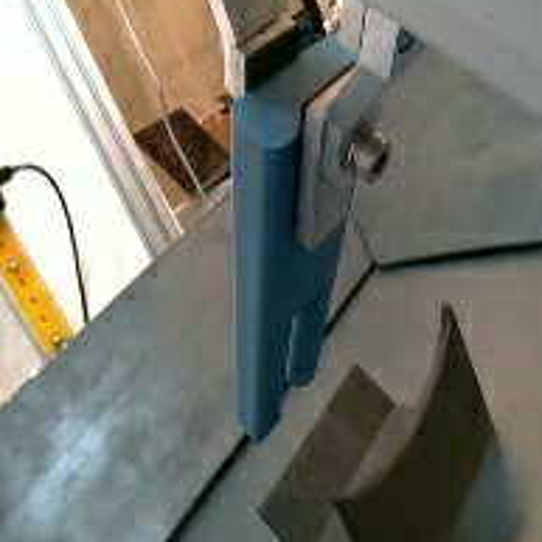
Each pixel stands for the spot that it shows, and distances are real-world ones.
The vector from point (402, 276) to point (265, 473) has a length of twenty-three centimetres.
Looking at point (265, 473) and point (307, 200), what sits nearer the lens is point (307, 200).
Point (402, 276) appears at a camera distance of fifty-one centimetres.
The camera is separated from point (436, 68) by fifty-two centimetres.
